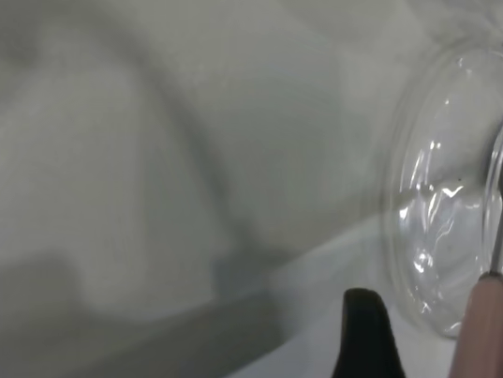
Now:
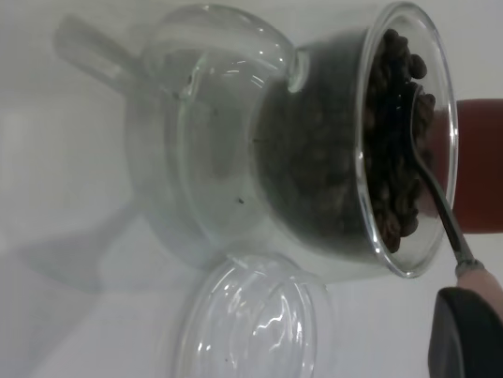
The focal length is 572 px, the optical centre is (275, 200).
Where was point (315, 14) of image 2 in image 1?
out of view
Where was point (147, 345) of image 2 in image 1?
[368, 143]
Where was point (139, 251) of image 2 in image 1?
[361, 7]
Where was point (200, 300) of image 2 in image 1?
[429, 94]
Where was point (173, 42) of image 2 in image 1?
out of view
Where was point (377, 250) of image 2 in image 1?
out of view
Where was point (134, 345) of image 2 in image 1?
[354, 140]
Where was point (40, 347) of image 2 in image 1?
[250, 117]
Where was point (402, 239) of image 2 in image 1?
out of view
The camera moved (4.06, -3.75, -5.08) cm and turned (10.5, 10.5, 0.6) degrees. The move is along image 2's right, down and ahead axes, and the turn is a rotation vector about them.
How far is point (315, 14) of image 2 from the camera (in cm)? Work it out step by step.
Match in image 1: out of view, so can't triangulate
Depth by eye ≈ 29.2 cm
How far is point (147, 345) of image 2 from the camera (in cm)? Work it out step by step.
Match in image 1: (368, 143)
Lens distortion: small
Corrected for the turn = (368, 143) rotated by (-10.5, -10.5, -0.6) degrees = (262, 248)
Disparity in x = 262 - 147 = 115 px
Pixels from centre = 262 - 275 = -13 px
Depth = (focal length × move right - pixels from centre × move ahead) / disparity = (572 × 4.06 - (-13) × (-5.08)) / 115 = (2322.32 - 66.04) / 115 = 2256.28 / 115 = 19.6 cm
